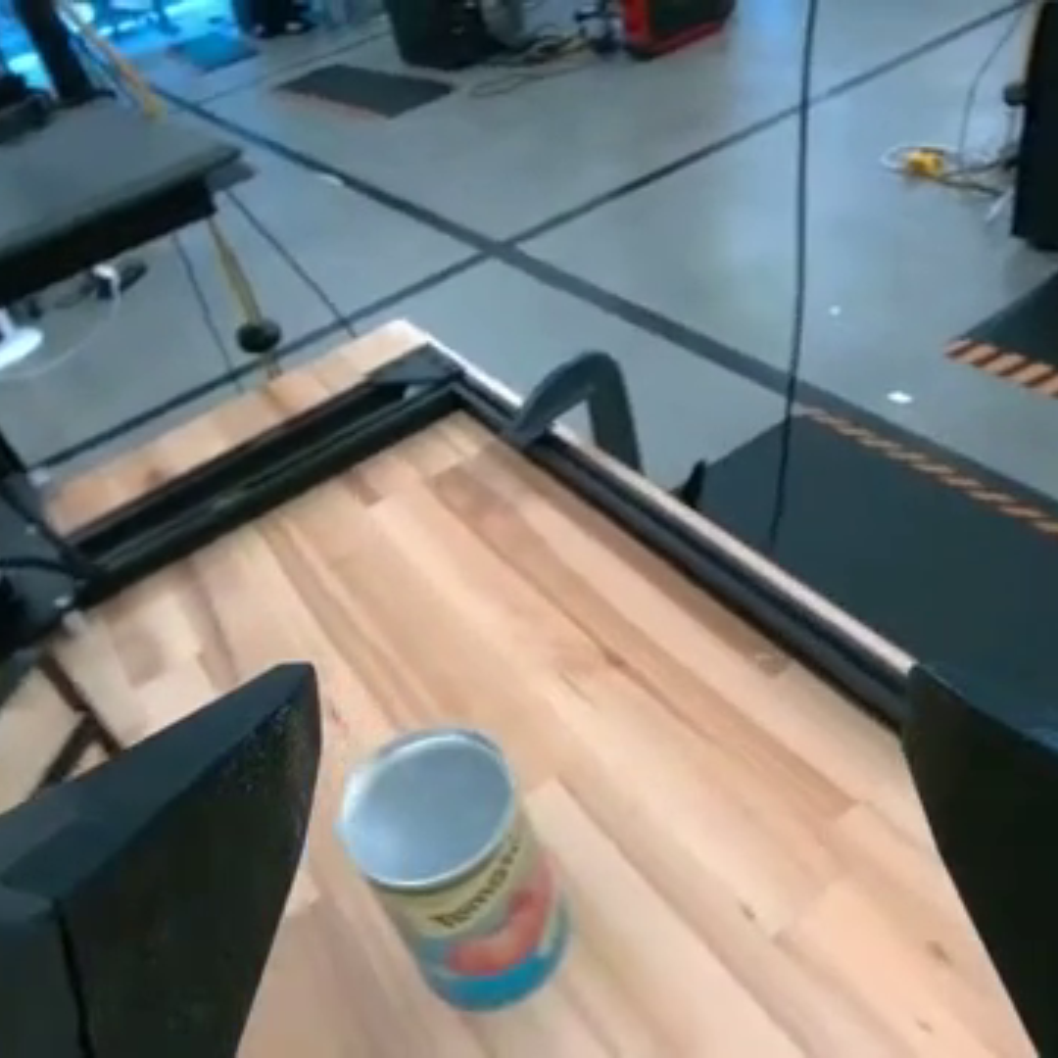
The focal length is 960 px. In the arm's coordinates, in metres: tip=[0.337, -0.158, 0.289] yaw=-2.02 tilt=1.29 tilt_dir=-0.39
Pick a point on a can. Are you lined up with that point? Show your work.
Can: at (456, 853)
Spot straight below the gripper: below the picture
Gap right in the picture ≈ -0.081 m
Gap up in the picture ≈ 0.125 m
Picture right, in the arm's axes = (cos(yaw), sin(yaw)) = (cos(-2.02), sin(-2.02)) = (-0.434, -0.901)
Picture up, in the arm's axes = (-sin(yaw), cos(yaw)) = (0.901, -0.434)
Move = gap right · picture right + gap up · picture up = -0.081 · (-0.434, -0.901) + 0.125 · (0.901, -0.434) = (0.148, 0.019) m
Target = tip + move = (0.337, -0.158) + (0.148, 0.019) = (0.485, -0.139) m
Length of the move = √(0.148² + 0.019²) = 0.149 m
Lined up (within 0.02 m)? 0.149 ≥ 0.02, so no
